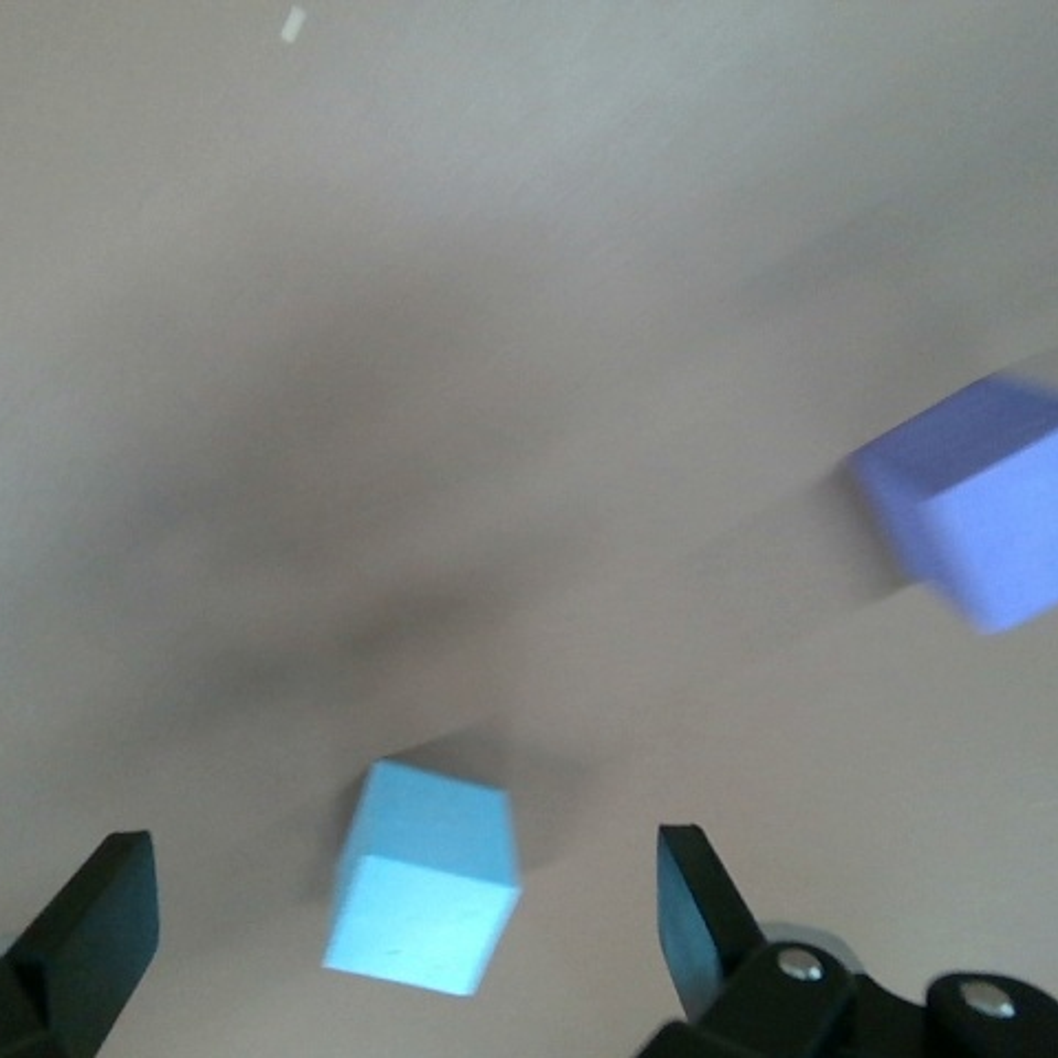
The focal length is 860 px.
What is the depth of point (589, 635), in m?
0.36
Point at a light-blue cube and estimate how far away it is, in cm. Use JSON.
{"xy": [426, 876], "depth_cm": 32.8}
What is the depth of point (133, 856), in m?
0.14
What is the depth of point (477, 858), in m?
0.34
